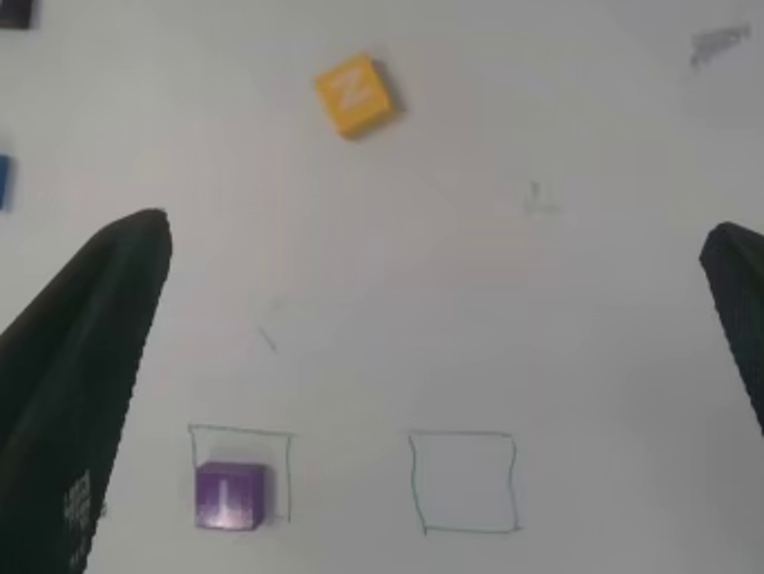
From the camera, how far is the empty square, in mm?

I'd say 345 mm.

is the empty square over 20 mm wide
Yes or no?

Yes.

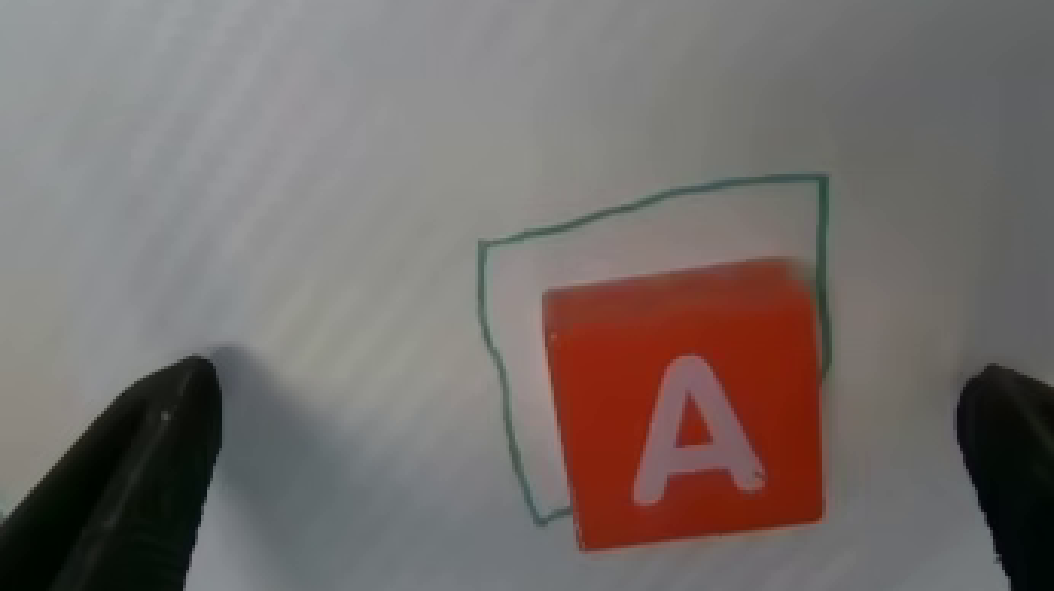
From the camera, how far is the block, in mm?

I'd say 111 mm.

